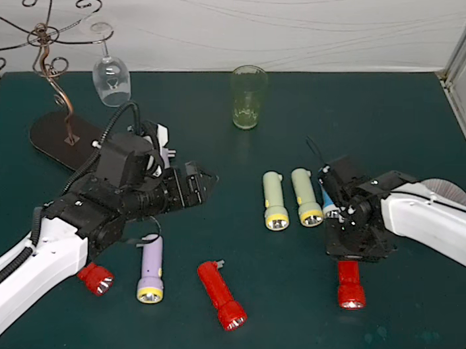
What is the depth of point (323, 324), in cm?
84.8
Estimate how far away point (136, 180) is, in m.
0.630
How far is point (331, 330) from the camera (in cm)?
84.9
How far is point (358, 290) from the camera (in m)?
0.845
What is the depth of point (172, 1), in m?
1.115
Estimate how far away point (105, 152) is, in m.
0.627
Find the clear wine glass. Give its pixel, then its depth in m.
(113, 75), 0.915 m
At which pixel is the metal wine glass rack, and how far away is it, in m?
(42, 37), 0.859 m
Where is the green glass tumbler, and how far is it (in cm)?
(249, 83), 107.0 cm
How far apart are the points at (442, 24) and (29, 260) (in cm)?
106.8
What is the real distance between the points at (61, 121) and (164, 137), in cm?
34.9
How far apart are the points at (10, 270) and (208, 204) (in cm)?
31.2
